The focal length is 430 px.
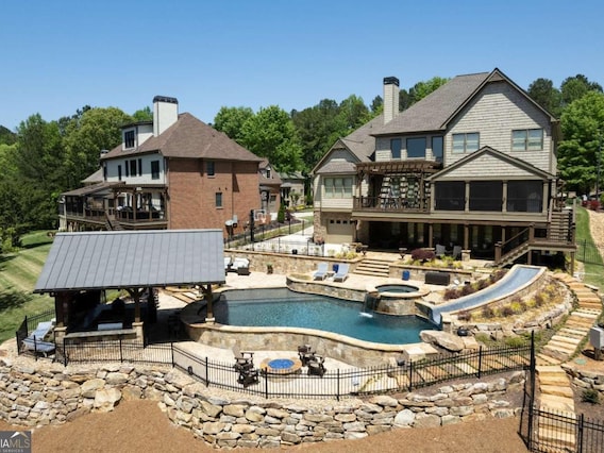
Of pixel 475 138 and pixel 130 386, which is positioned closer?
pixel 130 386

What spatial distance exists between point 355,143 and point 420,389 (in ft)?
86.8

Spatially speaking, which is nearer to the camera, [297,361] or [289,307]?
[297,361]

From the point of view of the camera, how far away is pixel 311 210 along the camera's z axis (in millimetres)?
68241

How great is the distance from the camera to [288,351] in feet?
59.6

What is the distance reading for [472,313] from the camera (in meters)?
19.1

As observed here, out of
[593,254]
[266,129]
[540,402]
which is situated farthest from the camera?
[266,129]

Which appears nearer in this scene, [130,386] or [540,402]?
[540,402]

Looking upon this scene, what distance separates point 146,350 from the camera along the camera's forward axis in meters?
18.0

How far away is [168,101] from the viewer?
40816mm

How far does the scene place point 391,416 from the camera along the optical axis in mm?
13627

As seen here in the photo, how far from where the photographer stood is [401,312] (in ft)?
72.5

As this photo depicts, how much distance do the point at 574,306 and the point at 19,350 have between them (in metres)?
24.7

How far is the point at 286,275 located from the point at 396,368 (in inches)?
671

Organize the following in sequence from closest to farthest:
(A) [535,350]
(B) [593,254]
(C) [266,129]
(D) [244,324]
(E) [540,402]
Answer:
(E) [540,402] → (A) [535,350] → (D) [244,324] → (B) [593,254] → (C) [266,129]

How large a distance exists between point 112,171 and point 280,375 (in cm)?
3799

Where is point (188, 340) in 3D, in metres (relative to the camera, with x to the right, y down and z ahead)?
(-5.09, 5.14, 19.34)

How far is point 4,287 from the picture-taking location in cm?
3314

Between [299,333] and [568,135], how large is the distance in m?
46.8

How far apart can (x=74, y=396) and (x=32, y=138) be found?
67931 millimetres

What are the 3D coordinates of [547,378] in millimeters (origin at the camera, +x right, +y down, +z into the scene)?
(8113, 5016, 14142)

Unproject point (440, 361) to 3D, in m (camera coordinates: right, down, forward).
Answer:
(4.88, 4.73, 15.04)

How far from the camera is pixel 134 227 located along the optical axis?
35041 millimetres
